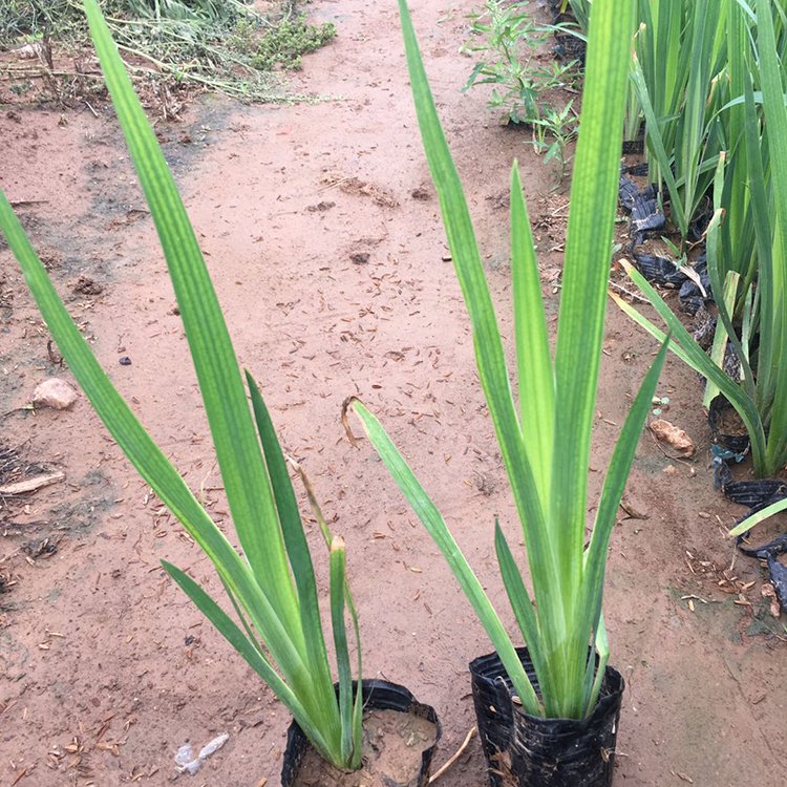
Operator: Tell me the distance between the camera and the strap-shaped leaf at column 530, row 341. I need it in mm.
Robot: 730
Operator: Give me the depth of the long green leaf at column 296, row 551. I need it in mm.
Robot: 743
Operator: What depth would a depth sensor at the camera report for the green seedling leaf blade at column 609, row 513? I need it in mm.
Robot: 727
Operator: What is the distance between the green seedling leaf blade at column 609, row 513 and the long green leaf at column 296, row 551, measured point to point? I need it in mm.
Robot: 200
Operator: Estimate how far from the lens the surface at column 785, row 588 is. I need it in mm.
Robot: 1043
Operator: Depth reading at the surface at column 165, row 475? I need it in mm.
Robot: 692
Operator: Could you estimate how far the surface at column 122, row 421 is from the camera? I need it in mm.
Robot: 677
